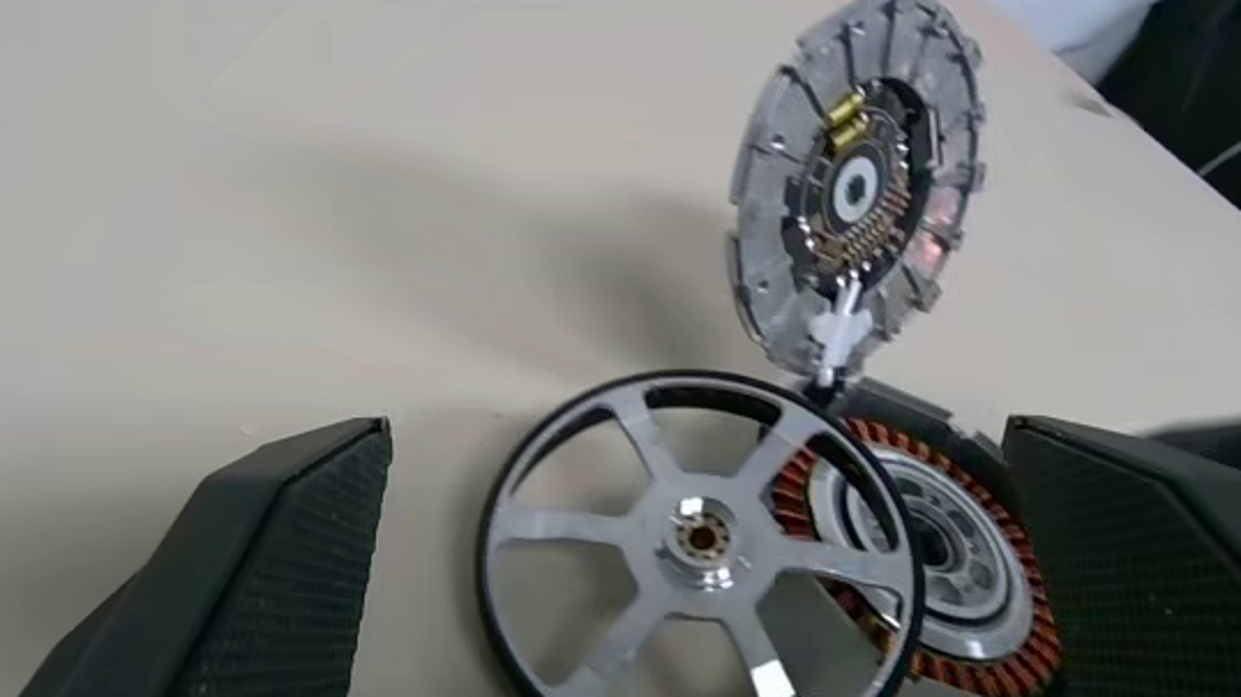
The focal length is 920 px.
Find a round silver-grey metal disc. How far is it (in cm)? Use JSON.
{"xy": [702, 543], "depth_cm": 18.3}
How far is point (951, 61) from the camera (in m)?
0.22
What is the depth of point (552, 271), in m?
0.27
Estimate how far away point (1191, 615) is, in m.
0.07
